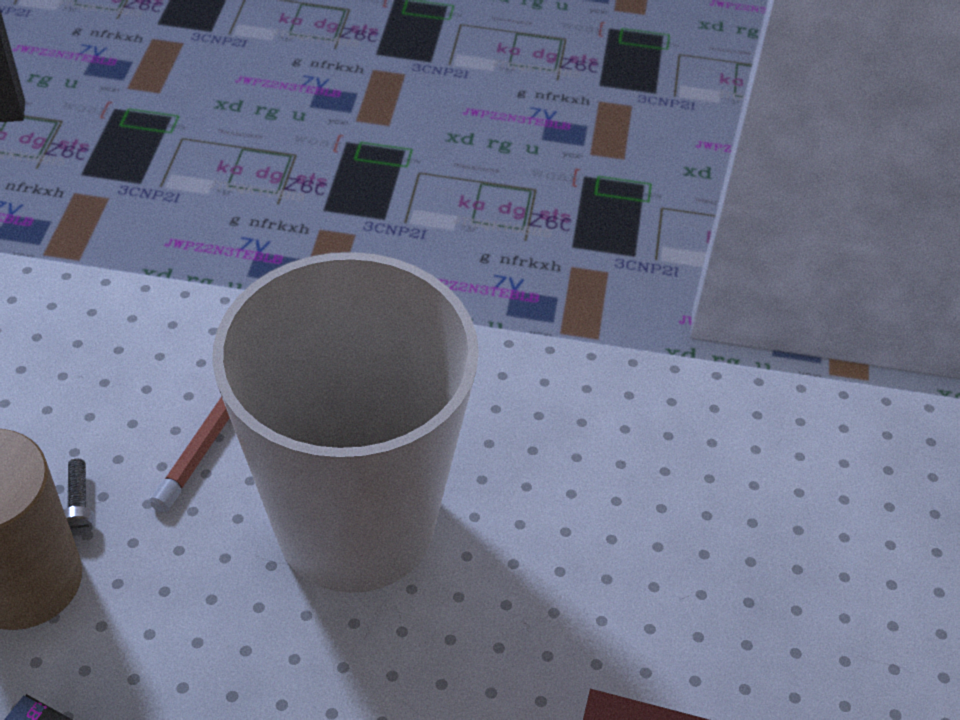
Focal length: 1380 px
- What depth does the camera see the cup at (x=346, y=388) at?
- The depth is 45.5 centimeters.
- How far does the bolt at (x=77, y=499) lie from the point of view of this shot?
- 45.9 centimeters, roughly.
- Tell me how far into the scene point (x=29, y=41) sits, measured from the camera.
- It's 206.8 centimeters away.
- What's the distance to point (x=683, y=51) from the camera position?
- It's roughly 211.9 centimeters from the lens.
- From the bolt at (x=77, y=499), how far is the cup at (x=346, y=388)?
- They're about 9.7 centimeters apart.
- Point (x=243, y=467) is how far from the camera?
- 48.0 centimeters, roughly.
